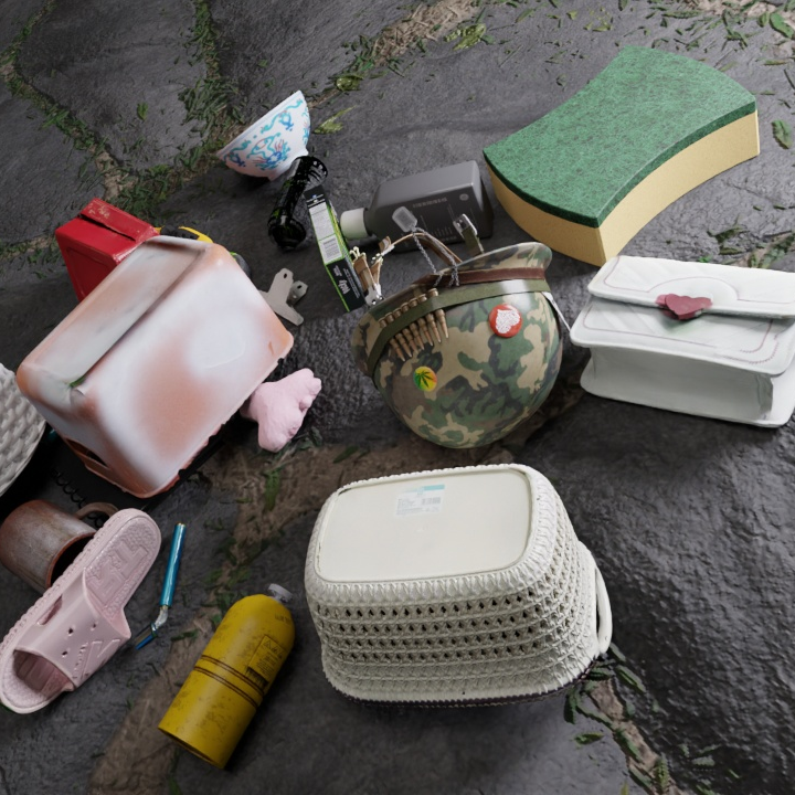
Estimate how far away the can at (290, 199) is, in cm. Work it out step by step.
Edge pixels: (318, 158), (279, 248)
Actual size ~ 13.0 cm
Size in the image = sqrt((318 - 279)**2 + (248 - 158)**2) = 98 px
Focal length ~ 1010 px
Depth = focal length * actual size / size in the image = 1010 * 13.0 / 98 = 134.0 cm
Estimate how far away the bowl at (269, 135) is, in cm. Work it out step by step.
Edge pixels: (220, 159), (303, 94)
Actual size ~ 14.6 cm
Size in the image = sqrt((303 - 220)**2 + (159 - 94)**2) = 105 px
Depth = focal length * actual size / size in the image = 1010 * 14.6 / 105 = 140.4 cm
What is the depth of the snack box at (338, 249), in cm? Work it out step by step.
Edge pixels: (309, 187), (356, 309)
Actual size ~ 15.8 cm
Size in the image = sqrt((356 - 309)**2 + (309 - 187)**2) = 131 px
Depth = focal length * actual size / size in the image = 1010 * 15.8 / 131 = 121.8 cm
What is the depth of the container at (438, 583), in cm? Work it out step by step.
Edge pixels: (303, 583), (606, 585)
Actual size ~ 25.6 cm
Size in the image = sqrt((606 - 303)**2 + (585 - 583)**2) = 303 px
Depth = focal length * actual size / size in the image = 1010 * 25.6 / 303 = 85.3 cm
